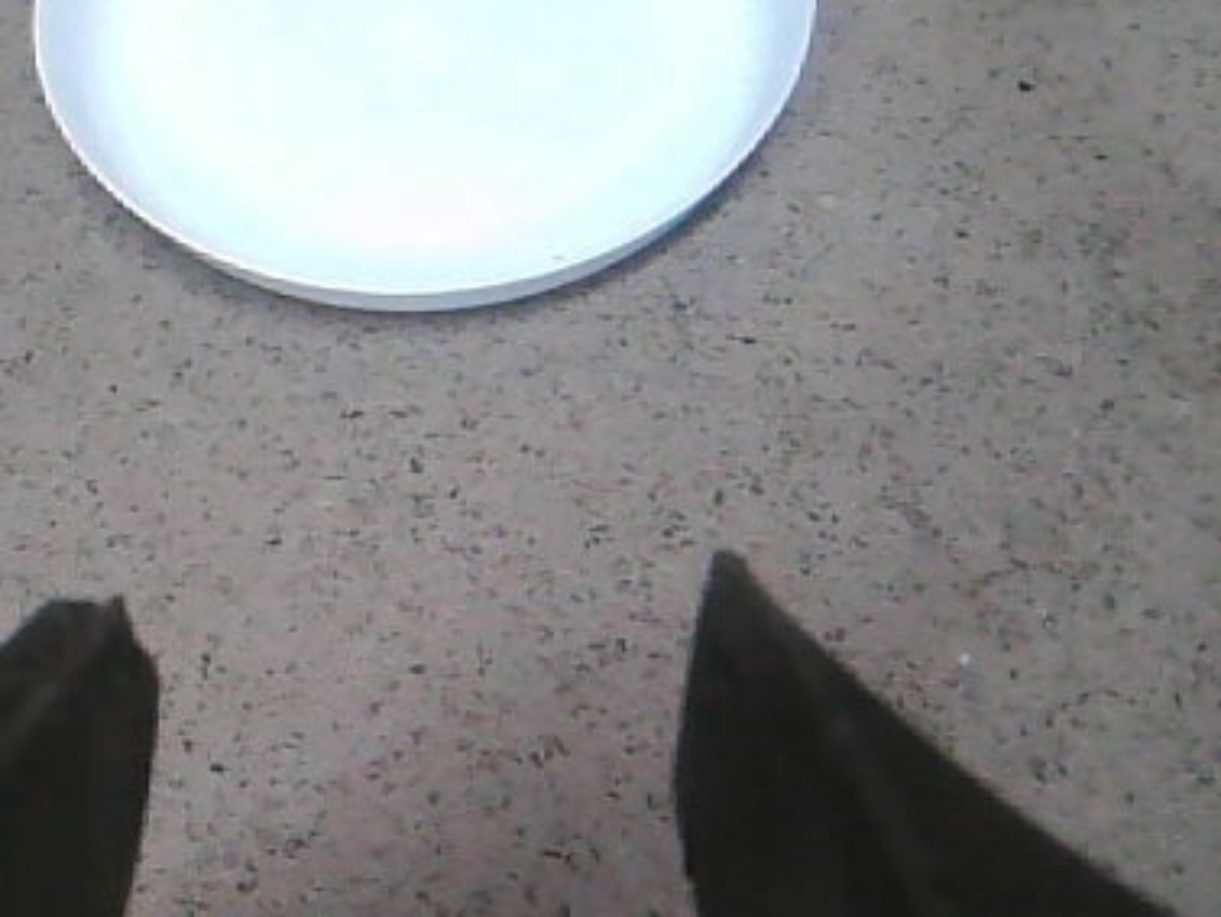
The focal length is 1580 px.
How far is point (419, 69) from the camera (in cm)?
38.0
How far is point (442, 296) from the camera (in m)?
0.331
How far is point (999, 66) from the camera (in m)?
0.372
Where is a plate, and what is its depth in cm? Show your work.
Location: (419, 17)
Endpoints: (37, 19), (811, 19)
Size in the image = 811 - 37 = 774 px
Actual size ≈ 18.0 cm
Depth = focal length * actual size / size in the image = 1580 * 18.0 / 774 = 36.7 cm
